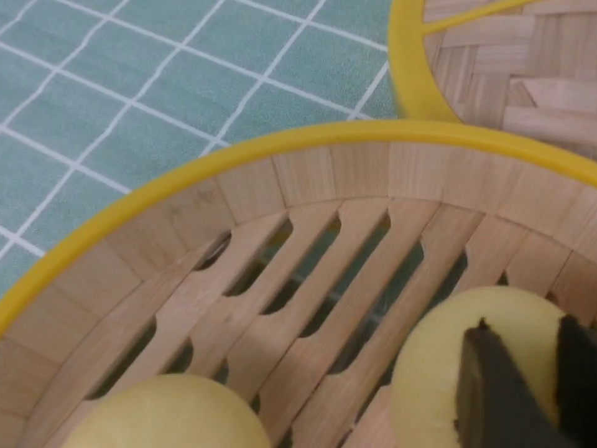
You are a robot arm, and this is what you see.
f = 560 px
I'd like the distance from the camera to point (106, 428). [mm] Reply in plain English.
Along the camera's viewing axis, point (106, 428) is 146 mm out.
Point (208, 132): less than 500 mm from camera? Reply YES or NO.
YES.
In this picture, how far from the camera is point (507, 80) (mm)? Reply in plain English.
Judging by eye, point (507, 80) is 225 mm from the camera.
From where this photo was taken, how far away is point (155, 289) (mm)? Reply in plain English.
Measured from the camera, point (155, 289) is 195 mm away.
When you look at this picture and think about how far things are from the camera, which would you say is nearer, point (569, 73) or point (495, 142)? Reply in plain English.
Comparing how far point (569, 73) and point (495, 142) are from the camera, the nearer is point (495, 142).
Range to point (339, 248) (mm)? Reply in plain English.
In this image, the depth of point (339, 248) is roughly 193 mm.
